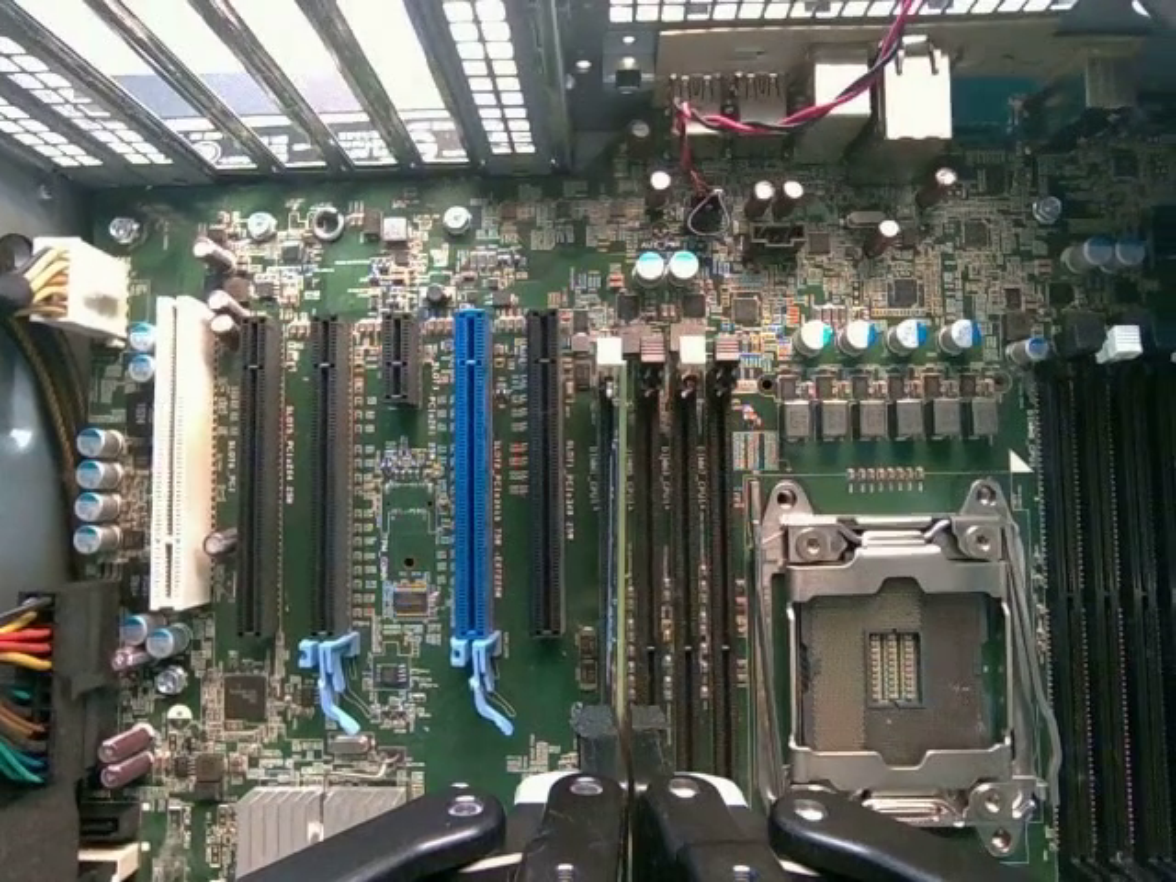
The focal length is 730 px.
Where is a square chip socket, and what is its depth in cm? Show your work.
Position in the image: (904, 614)
Endpoints: (757, 667), (1029, 667)
Apparent size = 1029 - 757 = 272 px
Real size ≈ 7.5 cm
Distance from the camera = focal length · real size / apparent size = 730 · 7.5 / 272 = 20.1 cm
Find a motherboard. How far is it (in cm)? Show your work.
Position in the image: (491, 460)
Endpoints: (118, 515), (1042, 511)
Apparent size = √((1042 - 118)² + (515 - 511)²) = 924 px
Real size ≈ 26.6 cm
Distance from the camera = focal length · real size / apparent size = 730 · 26.6 / 924 = 21.0 cm
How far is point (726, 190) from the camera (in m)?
0.210
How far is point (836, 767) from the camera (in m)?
0.195
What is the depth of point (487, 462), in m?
0.202
